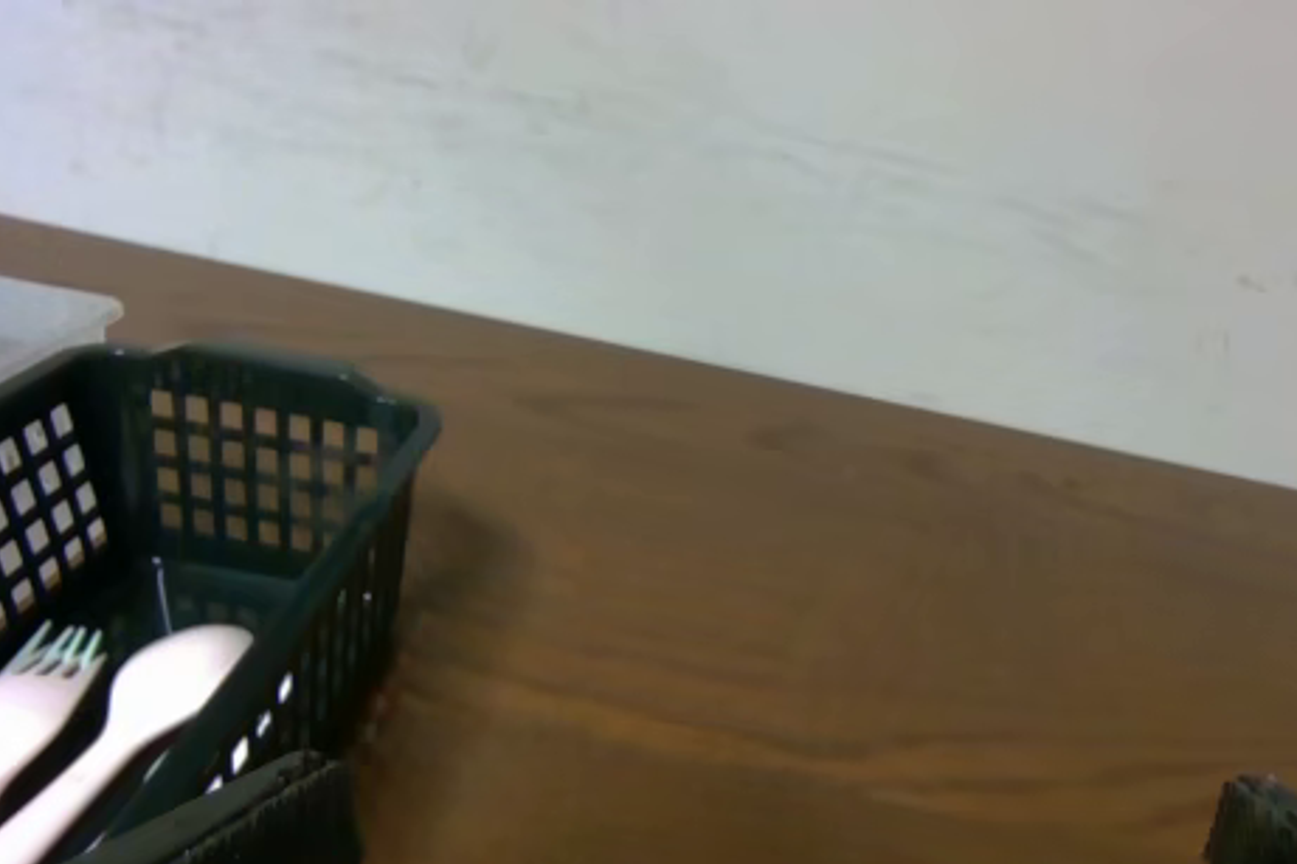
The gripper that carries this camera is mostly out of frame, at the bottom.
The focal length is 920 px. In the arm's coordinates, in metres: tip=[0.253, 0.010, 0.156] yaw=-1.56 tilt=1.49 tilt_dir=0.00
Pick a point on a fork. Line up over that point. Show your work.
Fork: at (15, 713)
Spot straight below the gripper: below the picture
Gap right in the picture ≈ -0.202 m
Gap up in the picture ≈ 0.130 m
Picture right, in the arm's axes = (cos(yaw), sin(yaw)) = (cos(-1.56), sin(-1.56)) = (0.011, -1.000)
Picture up, in the arm's axes = (-sin(yaw), cos(yaw)) = (1.000, 0.011)
Move = gap right * picture right + gap up * picture up = -0.202 * (0.011, -1.000) + 0.130 * (1.000, 0.011) = (0.128, 0.203) m
New position = tip + move = (0.253, 0.010) + (0.128, 0.203) = (0.381, 0.213) m
Distance to move = sqrt(0.128^2 + 0.203^2) = 0.240 m
Lined up before moving (within 0.02 m)? 0.240 >= 0.02, so no
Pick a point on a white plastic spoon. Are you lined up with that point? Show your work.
White plastic spoon: at (167, 679)
Spot straight below the gripper: below the picture
Gap right in the picture ≈ -0.174 m
Gap up in the picture ≈ 0.155 m
Picture right, in the arm's axes = (cos(yaw), sin(yaw)) = (cos(-1.56), sin(-1.56)) = (0.011, -1.000)
Picture up, in the arm's axes = (-sin(yaw), cos(yaw)) = (1.000, 0.011)
Move = gap right * picture right + gap up * picture up = -0.174 * (0.011, -1.000) + 0.155 * (1.000, 0.011) = (0.153, 0.176) m
New position = tip + move = (0.253, 0.010) + (0.153, 0.176) = (0.406, 0.186) m
Distance to move = sqrt(0.153^2 + 0.176^2) = 0.233 m
Lined up (within 0.02 m)? 0.233 >= 0.02, so no
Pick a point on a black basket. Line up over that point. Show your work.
Black basket: at (153, 493)
Spot straight below the gripper: below the picture
Gap right in the picture ≈ -0.215 m
Gap up in the picture ≈ 0.224 m
Picture right, in the arm's axes = (cos(yaw), sin(yaw)) = (cos(-1.56), sin(-1.56)) = (0.011, -1.000)
Picture up, in the arm's axes = (-sin(yaw), cos(yaw)) = (1.000, 0.011)
Move = gap right * picture right + gap up * picture up = -0.215 * (0.011, -1.000) + 0.224 * (1.000, 0.011) = (0.222, 0.217) m
New position = tip + move = (0.253, 0.010) + (0.222, 0.217) = (0.475, 0.227) m
Distance to move = sqrt(0.222^2 + 0.217^2) = 0.310 m
Lined up before moving (within 0.02 m)? 0.310 >= 0.02, so no
